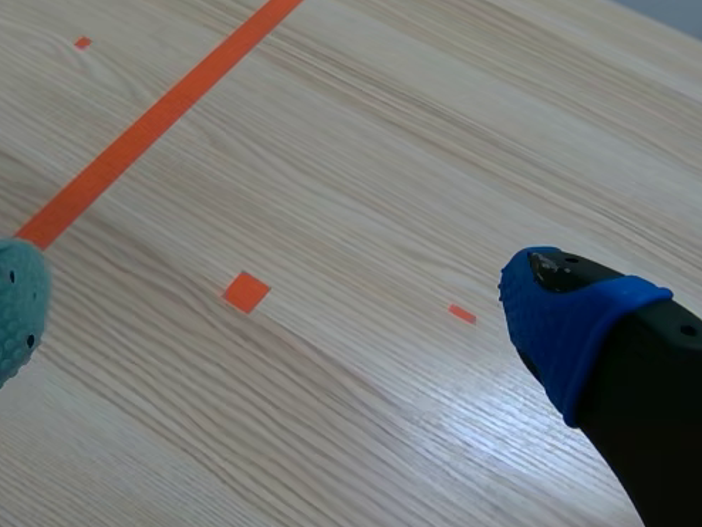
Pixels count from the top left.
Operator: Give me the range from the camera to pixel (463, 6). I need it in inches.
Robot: 17.2
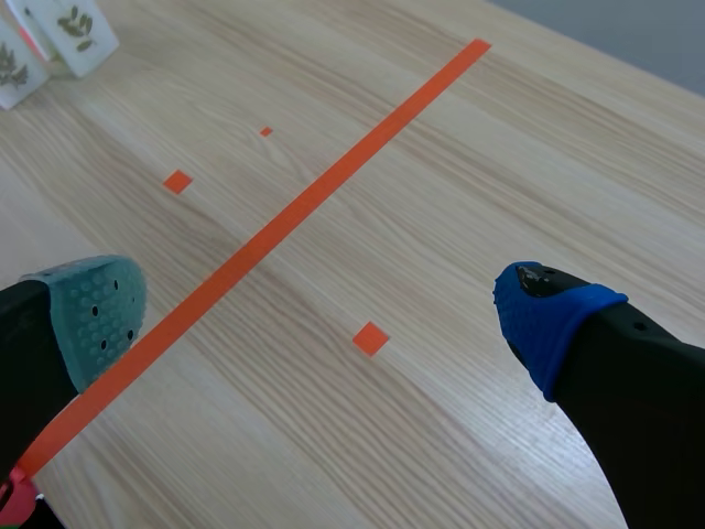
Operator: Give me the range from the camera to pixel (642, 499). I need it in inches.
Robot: 2.8
